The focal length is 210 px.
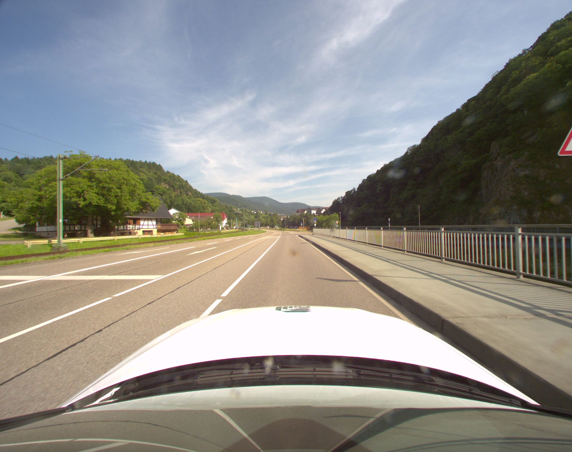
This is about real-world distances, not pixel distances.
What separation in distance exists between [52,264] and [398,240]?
1549 cm

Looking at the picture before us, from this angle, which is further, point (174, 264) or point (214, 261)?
point (214, 261)

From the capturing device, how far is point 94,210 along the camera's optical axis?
30.5m

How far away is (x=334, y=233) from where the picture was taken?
24.4 meters

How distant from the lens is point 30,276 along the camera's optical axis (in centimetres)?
684

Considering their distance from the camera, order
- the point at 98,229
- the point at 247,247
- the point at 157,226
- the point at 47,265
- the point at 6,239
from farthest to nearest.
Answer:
the point at 157,226 → the point at 98,229 → the point at 6,239 → the point at 247,247 → the point at 47,265

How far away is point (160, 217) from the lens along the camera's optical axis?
1849 inches

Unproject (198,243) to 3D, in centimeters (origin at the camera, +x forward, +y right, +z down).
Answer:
(2162, -921, 190)

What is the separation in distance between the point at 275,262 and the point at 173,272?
3779mm

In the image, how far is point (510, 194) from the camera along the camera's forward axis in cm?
5183

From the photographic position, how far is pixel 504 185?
58.8m

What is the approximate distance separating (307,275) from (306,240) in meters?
17.4

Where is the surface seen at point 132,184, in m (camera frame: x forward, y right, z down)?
(32.22, -23.71, -5.95)

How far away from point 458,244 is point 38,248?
2676 centimetres

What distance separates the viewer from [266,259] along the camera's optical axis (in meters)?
10.1

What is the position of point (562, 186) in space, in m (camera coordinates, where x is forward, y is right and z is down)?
(46.10, 58.74, -8.18)

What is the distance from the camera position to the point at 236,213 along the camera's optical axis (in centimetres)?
6648

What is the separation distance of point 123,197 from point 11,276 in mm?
28126

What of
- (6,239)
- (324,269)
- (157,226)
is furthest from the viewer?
(157,226)

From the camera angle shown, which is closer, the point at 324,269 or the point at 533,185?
the point at 324,269

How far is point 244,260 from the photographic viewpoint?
32.4 ft

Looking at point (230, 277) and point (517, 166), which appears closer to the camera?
point (230, 277)

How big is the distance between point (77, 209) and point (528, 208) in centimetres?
8640
